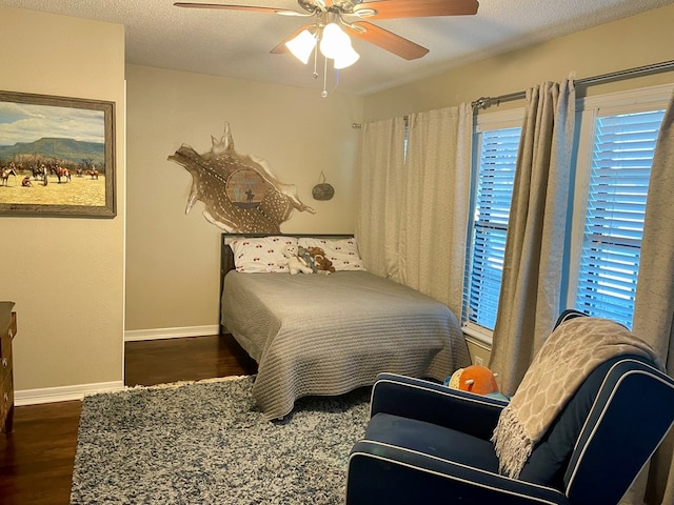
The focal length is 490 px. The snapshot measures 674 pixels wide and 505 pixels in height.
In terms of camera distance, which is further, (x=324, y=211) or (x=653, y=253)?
(x=324, y=211)

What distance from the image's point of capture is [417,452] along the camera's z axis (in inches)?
62.2

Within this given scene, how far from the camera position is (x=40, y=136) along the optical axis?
9.45 feet

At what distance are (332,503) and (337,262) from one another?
8.65ft

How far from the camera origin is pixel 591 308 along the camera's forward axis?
8.73ft

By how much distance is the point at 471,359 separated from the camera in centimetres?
347

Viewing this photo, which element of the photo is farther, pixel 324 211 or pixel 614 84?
pixel 324 211

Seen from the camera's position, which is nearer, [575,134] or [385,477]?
[385,477]

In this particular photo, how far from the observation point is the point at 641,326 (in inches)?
86.4

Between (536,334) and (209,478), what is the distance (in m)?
1.90

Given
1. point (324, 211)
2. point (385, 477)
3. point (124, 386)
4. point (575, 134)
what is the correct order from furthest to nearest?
point (324, 211)
point (124, 386)
point (575, 134)
point (385, 477)

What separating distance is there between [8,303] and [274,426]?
1.60 m

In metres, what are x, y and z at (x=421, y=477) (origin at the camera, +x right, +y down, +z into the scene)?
(0.26, 0.70, 1.51)

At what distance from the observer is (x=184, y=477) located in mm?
2287

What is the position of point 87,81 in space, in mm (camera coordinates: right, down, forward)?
(-1511, -1038, 2951)

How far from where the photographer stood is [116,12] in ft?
9.00

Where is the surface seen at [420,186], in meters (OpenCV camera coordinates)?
(0.67, -0.53, 3.91)

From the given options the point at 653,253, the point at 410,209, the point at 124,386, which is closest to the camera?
the point at 653,253

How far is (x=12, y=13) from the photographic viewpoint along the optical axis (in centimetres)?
277

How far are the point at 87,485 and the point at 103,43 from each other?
2462 mm

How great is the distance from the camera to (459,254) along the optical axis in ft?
11.5

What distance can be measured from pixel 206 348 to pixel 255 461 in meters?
1.83

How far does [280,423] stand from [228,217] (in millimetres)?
2197
